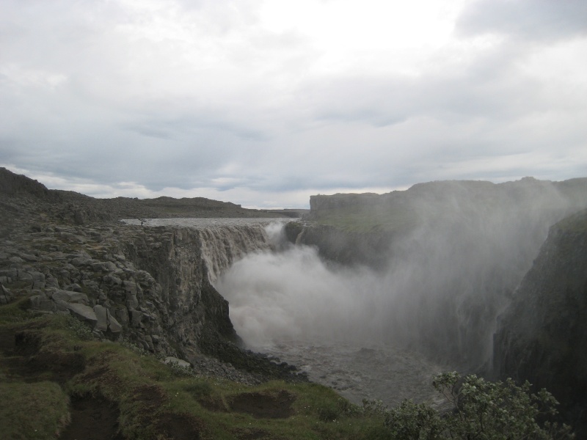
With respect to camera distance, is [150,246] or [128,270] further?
[150,246]

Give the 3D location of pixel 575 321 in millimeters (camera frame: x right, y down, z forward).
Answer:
(14533, 5235, 20703)

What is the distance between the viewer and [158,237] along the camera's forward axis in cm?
3131

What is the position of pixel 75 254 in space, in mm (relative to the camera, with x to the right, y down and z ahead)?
(-11900, 1866, 21984)

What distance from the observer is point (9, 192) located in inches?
1228

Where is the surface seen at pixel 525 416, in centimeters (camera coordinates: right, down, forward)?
(547, 464, 947)

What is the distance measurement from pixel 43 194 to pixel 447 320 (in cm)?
3870

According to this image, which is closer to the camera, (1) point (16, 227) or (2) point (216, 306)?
(1) point (16, 227)

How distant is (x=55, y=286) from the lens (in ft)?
60.6

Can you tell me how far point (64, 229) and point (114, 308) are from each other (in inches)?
429

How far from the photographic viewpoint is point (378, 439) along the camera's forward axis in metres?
11.1

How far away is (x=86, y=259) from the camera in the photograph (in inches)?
837

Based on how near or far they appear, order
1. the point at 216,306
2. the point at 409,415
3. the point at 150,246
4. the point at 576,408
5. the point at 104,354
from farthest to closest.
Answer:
the point at 216,306 → the point at 150,246 → the point at 576,408 → the point at 104,354 → the point at 409,415

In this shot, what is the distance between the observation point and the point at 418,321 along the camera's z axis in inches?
1617

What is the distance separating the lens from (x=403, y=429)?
10.6 m

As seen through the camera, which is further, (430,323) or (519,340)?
(430,323)

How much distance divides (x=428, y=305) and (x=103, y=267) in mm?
31608

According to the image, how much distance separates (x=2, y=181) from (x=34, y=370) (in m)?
23.7

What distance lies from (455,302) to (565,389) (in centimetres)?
1759

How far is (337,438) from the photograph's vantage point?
11.4m

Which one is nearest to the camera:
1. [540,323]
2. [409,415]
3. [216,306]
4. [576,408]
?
[409,415]

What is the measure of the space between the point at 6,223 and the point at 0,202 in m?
3.76

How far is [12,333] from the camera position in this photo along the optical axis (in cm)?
1488
